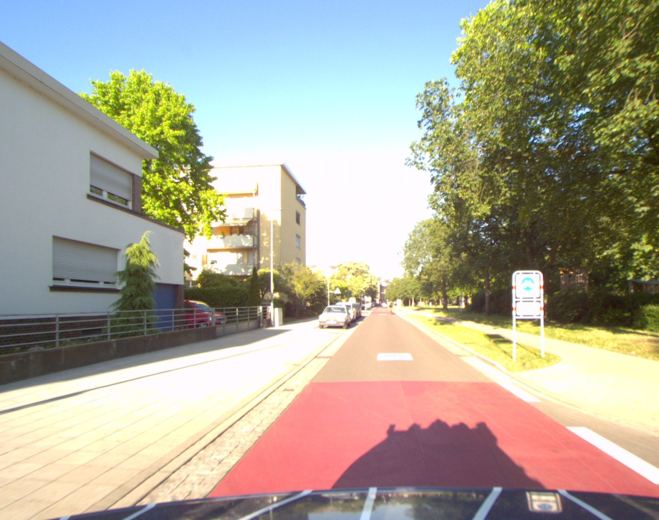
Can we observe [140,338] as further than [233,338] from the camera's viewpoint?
No

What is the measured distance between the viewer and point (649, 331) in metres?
12.3

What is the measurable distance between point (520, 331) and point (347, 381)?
12.1 meters

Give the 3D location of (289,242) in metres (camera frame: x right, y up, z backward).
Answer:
(-3.96, 1.76, -40.73)

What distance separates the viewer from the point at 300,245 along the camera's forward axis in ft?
150

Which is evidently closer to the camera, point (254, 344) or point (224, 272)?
point (254, 344)

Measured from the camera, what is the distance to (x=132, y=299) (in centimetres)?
1260

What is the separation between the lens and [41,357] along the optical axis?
25.9 feet

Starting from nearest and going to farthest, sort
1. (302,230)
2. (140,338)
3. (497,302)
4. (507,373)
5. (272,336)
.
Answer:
(507,373), (140,338), (272,336), (497,302), (302,230)

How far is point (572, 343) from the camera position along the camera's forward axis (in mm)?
11375

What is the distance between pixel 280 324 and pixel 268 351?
1028 cm

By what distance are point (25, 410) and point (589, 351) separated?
1265 cm

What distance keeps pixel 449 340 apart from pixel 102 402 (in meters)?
12.0

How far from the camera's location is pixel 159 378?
8136 millimetres

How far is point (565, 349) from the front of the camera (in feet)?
33.5

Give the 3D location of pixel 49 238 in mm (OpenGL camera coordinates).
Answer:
(-7979, 539, -11917)

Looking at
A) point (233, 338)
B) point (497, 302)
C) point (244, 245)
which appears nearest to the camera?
point (233, 338)

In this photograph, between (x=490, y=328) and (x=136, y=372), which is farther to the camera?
(x=490, y=328)

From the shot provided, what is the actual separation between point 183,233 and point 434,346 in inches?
517

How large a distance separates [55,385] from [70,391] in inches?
29.1

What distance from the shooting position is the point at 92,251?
13.6 meters

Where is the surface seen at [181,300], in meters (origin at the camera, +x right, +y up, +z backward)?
(-6.95, -2.00, -18.56)

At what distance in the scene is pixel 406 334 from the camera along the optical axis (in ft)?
58.2
